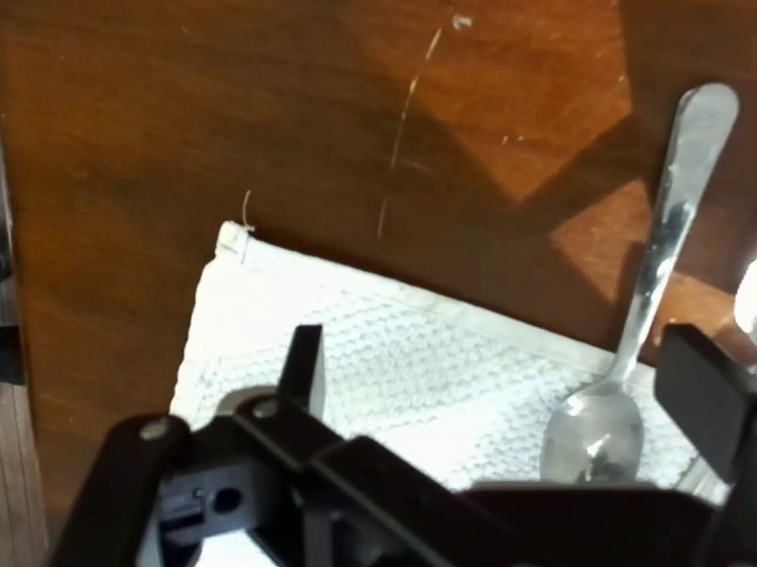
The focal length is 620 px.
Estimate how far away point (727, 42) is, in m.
0.146
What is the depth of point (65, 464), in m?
0.265
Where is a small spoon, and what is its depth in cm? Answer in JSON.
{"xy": [592, 448], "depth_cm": 19.0}
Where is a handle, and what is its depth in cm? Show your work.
Position in the image: (708, 106)
Endpoints: (622, 330), (717, 83)
Apparent size = √((717 − 622)² + (330 − 83)²) = 265 px
Actual size ≈ 7.1 cm
Depth = focal length × actual size ÷ apparent size = 620 × 7.1 ÷ 265 = 16.6 cm
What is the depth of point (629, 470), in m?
0.191
